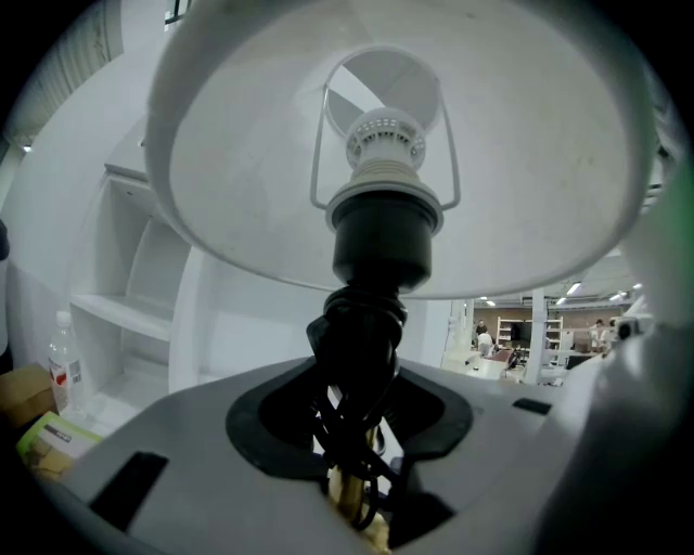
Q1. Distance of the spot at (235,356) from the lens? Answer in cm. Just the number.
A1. 44.3

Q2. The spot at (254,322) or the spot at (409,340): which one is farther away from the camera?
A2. spot at (409,340)

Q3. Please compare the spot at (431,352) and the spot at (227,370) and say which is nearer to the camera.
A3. spot at (227,370)

